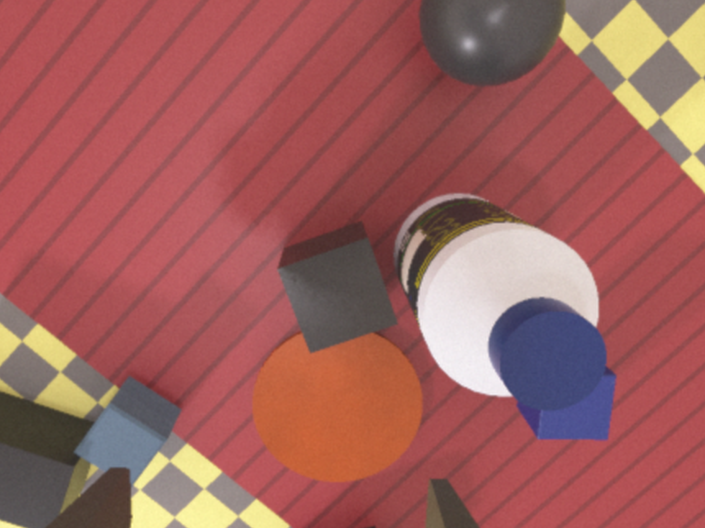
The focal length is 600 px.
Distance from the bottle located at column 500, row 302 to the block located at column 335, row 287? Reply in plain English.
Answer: Looks like 8.8 cm.
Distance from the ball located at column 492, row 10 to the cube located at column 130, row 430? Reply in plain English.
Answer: Looks like 23.7 cm.
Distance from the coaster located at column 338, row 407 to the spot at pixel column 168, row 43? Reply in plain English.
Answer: Looks like 19.4 cm.
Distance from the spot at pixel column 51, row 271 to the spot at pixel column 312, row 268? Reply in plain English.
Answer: Looks like 13.6 cm.
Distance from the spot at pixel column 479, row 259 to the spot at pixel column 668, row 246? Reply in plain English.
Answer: Looks like 15.3 cm.
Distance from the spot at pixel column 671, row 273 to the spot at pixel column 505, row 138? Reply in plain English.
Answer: Looks like 10.8 cm.
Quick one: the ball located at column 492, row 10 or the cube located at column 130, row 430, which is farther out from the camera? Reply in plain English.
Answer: The cube is farther.
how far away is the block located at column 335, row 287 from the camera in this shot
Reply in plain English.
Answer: Approximately 25.7 cm.
